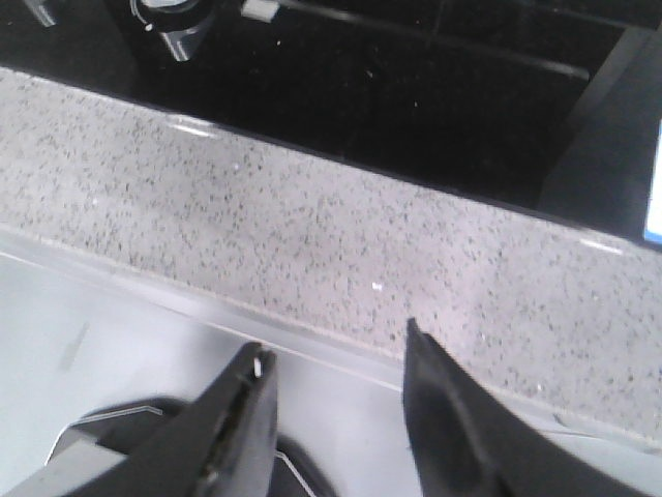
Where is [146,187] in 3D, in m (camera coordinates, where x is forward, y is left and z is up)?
(0.261, 0.092, 0.025)

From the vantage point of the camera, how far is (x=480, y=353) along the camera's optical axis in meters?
0.230

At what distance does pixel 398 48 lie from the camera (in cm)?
27.7

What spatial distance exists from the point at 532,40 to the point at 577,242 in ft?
0.368

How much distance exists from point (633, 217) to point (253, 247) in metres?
0.181

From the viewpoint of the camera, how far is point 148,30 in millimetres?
287

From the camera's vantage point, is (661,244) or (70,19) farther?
(70,19)

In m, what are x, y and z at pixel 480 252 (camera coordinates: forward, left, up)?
(0.244, -0.073, -0.007)

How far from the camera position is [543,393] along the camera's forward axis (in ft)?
0.732

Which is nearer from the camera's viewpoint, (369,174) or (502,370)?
(502,370)

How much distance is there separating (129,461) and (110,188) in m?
0.220

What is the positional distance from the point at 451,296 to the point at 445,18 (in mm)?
154

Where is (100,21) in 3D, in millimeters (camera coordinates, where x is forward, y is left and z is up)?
(291, 128, 122)

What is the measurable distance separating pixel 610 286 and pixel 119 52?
27.9cm

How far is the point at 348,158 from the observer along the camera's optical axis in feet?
0.845

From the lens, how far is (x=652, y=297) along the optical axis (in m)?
0.235

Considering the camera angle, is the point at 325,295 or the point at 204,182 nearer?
the point at 325,295

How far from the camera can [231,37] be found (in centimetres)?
28.3

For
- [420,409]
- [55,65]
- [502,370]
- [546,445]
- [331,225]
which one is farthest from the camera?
[55,65]

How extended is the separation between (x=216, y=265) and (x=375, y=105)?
116 mm

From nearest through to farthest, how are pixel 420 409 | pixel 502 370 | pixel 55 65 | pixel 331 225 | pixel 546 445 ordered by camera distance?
pixel 546 445
pixel 420 409
pixel 502 370
pixel 331 225
pixel 55 65

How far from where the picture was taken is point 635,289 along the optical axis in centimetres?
23.6

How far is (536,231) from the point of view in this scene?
24.6cm
